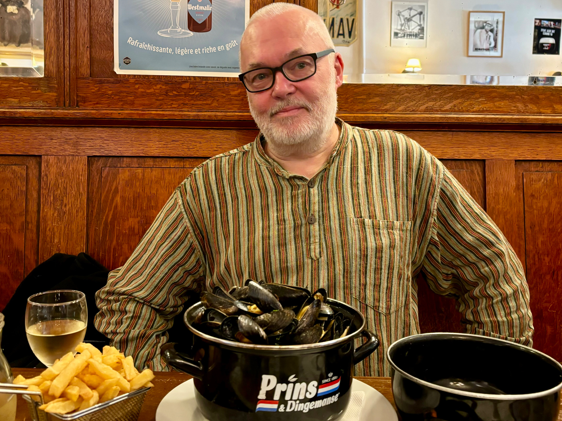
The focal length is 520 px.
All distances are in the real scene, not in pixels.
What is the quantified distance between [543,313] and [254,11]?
1.56m

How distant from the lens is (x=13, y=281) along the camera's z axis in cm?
187

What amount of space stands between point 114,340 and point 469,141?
142 centimetres

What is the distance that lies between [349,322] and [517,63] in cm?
168

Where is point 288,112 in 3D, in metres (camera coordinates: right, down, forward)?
(0.02, -0.29, 1.52)

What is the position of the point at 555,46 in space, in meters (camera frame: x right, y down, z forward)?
(1.08, -0.65, 2.03)

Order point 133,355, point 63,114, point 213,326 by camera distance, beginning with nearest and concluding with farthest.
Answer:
point 213,326, point 133,355, point 63,114

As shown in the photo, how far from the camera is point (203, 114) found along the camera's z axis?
187 centimetres

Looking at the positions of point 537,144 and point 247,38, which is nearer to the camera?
point 247,38

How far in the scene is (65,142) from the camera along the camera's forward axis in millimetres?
1854

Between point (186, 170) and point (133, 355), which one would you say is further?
point (186, 170)

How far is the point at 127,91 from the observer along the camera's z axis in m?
1.88

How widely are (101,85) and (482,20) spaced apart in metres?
1.49

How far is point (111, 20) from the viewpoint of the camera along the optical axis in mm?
1866

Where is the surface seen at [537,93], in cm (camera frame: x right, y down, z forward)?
(98, -45, 197)

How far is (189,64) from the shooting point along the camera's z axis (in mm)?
1908

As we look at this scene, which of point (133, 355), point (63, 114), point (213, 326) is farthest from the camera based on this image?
point (63, 114)

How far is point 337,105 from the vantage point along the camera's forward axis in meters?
1.79

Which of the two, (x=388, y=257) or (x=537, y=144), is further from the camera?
(x=537, y=144)

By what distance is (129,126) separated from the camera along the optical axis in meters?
1.87

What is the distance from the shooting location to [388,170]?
60.2 inches

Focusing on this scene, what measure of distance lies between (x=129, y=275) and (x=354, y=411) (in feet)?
2.96

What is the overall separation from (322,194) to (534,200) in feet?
3.18
